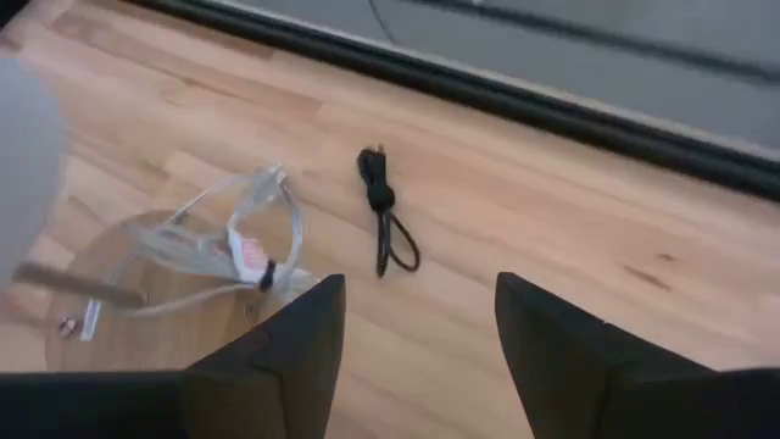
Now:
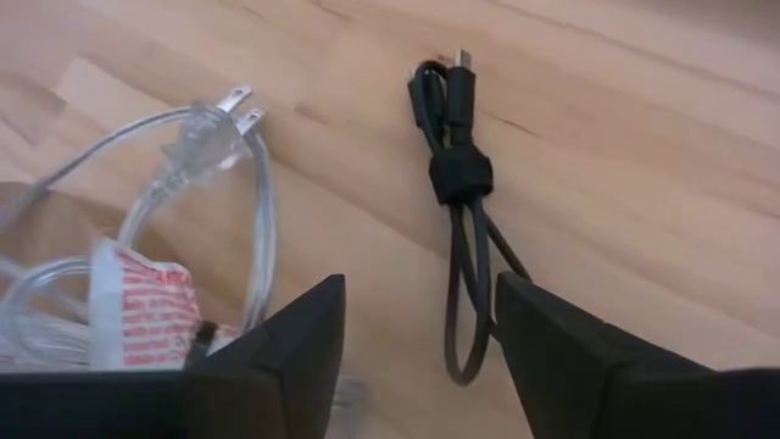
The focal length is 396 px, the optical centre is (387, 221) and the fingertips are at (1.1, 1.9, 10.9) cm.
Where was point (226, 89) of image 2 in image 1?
[264, 164]
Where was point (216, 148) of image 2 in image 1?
[269, 189]
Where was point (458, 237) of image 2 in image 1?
[381, 224]
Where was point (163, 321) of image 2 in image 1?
[258, 255]
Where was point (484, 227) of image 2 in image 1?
[391, 219]
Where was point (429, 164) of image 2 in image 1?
[367, 194]
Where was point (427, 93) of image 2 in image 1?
[365, 164]
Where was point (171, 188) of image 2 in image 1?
[247, 209]
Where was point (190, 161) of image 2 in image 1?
[258, 195]
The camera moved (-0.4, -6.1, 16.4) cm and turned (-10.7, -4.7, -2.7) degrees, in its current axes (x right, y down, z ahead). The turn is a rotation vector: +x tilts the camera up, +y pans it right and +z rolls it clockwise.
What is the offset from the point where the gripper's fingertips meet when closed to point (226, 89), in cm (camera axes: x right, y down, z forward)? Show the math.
In image 1: (264, 164)
Lens distortion: small
Corrected for the turn = (264, 164) rotated by (10.7, 4.7, 2.7) degrees = (299, 82)
Disparity in x = 299 − 226 = 73 px
Pixels from centre = 299 − 387 = -88 px
Depth = (focal length × move right − pixels from centre × move ahead) ÷ disparity = (396 × (-0.4) − (-88) × 16.4) ÷ 73 = (-158.4 − (-1443.2)) ÷ 73 = 1284.8 ÷ 73 = 17.6 cm
Right of the camera = (x − centre x) × depth ÷ focal length = (226 − 387) × 17.6 ÷ 396 = -7.2 cm
Down from the camera = (y − centre y) × depth ÷ focal length = (89 − 221) × 17.6 ÷ 396 = -5.9 cm
Offset = (right, down, depth) − fingertips = (-7.2, -5.9, 17.6) − (1.1, 1.9, 10.9) = (-8.3, -7.8, 6.7) cm
Between the fingers? no
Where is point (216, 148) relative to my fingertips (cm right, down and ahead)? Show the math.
In image 1: (269, 189)
Lens distortion: small
Corrected for the turn = (269, 189) rotated by (10.7, 4.7, 2.7) degrees = (304, 109)
Disparity in x = 304 − 216 = 88 px
Pixels from centre = 304 − 387 = -83 px
Depth = (focal length × move right − pixels from centre × move ahead) ÷ disparity = (396 × (-0.4) − (-83) × 16.4) ÷ 88 = (-158.4 − (-1361.2)) ÷ 88 = 1202.8 ÷ 88 = 13.7 cm
Right of the camera = (x − centre x) × depth ÷ focal length = (216 − 387) × 13.7 ÷ 396 = -5.9 cm
Down from the camera = (y − centre y) × depth ÷ focal length = (148 − 221) × 13.7 ÷ 396 = -2.5 cm
Offset = (right, down, depth) − fingertips = (-5.9, -2.5, 13.7) − (1.1, 1.9, 10.9) = (-7.0, -4.4, 2.8) cm
Between the fingers? no
